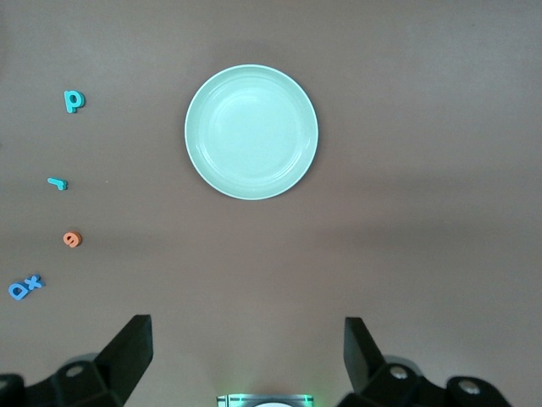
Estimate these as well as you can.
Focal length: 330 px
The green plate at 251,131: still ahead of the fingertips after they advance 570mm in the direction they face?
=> No
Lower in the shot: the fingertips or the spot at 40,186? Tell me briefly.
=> The fingertips are lower in the shot.
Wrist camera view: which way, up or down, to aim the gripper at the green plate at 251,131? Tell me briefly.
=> Up, as the camera sees it.
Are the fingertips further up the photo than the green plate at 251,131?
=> No.
